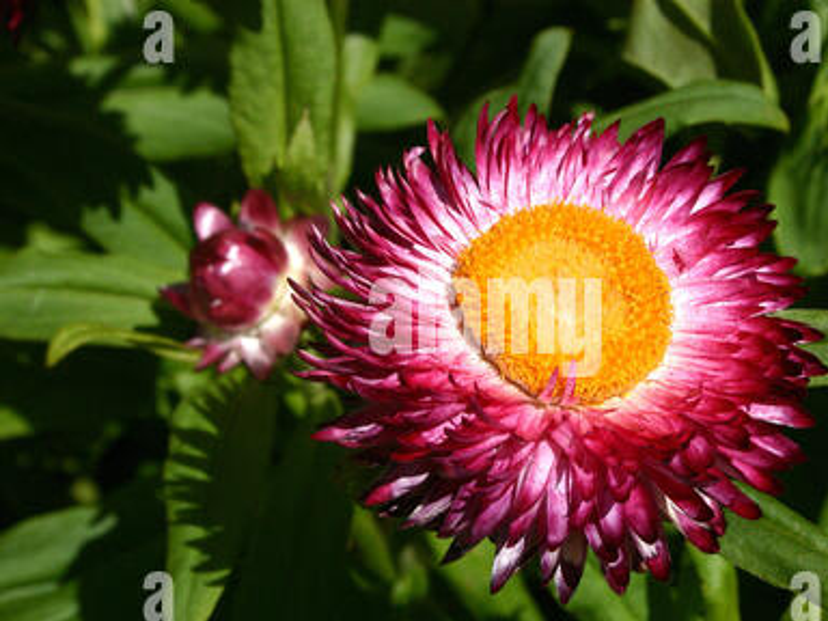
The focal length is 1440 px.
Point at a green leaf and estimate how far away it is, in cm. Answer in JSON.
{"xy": [214, 490], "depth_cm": 17.2}
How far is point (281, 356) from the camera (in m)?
0.175
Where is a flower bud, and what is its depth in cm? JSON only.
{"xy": [244, 283], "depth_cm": 16.9}
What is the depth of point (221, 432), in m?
0.175
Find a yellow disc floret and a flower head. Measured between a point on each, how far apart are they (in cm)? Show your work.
Yellow disc floret: pixel (566, 300), depth ≈ 15.3 cm
Flower head: pixel (561, 348), depth ≈ 14.9 cm
Difference in the image plane ≈ 0.5 cm
Depth difference = 15.3 − 14.9 = 0.4 cm
Total distance = √(difference in the image plane² + depth difference²) = √(0.5² + 0.4²) = 0.6 cm
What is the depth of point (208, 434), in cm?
17.5
